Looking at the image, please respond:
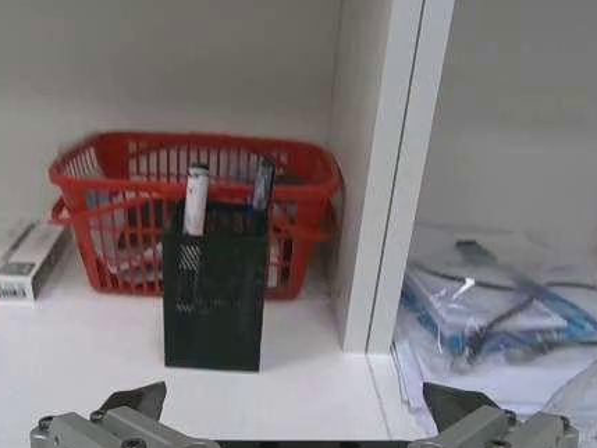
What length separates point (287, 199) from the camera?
1.457 ft

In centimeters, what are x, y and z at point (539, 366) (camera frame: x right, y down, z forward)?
(18.6, 11.1, 42.2)

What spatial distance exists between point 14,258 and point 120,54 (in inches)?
9.21

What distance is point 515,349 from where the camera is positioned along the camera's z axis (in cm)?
42.5

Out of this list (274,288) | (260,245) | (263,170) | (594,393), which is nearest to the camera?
(594,393)

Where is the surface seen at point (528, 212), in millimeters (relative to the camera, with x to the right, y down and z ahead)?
(273, -13, 665)

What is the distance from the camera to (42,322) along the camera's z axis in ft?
1.45

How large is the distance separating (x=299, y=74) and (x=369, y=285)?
0.27m

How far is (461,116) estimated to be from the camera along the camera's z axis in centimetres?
61.8

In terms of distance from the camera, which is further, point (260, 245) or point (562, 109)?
point (562, 109)

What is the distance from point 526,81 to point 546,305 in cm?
25.9

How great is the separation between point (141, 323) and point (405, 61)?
0.29 meters

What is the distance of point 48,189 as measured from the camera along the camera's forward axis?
0.62 metres

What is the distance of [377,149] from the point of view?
377 mm

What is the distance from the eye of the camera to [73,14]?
0.55 metres

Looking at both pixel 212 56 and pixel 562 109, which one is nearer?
pixel 212 56

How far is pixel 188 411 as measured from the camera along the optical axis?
1.172 feet

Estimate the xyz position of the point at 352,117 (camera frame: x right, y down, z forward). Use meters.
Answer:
(0.044, -0.087, 0.458)

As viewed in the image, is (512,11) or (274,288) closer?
(274,288)

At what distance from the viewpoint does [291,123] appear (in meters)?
0.61

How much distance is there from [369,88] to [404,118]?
0.138ft

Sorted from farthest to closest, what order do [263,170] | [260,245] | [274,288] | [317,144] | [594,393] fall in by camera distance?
[317,144] → [274,288] → [263,170] → [260,245] → [594,393]

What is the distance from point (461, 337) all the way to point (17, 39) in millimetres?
515
